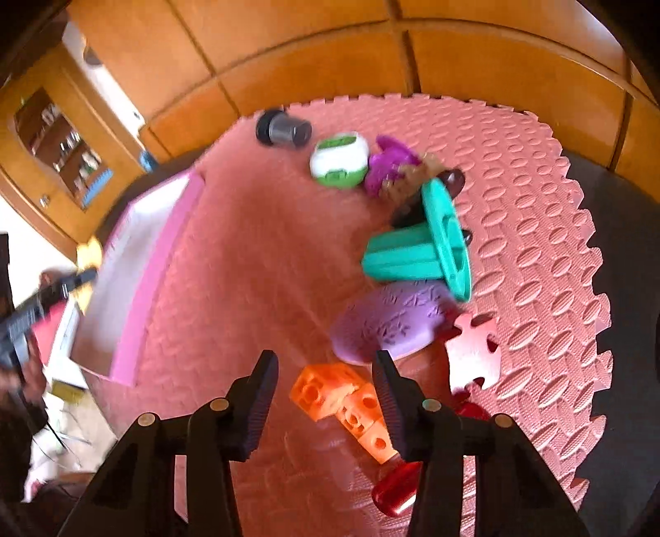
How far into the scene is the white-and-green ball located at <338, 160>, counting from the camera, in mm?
189
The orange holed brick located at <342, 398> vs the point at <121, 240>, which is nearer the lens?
orange holed brick located at <342, 398>
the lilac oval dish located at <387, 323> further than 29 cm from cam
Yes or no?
No.
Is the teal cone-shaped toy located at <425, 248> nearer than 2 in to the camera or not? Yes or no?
No.
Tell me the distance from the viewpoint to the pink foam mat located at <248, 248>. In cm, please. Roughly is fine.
23
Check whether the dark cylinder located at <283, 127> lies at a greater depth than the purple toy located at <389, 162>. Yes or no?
Yes.
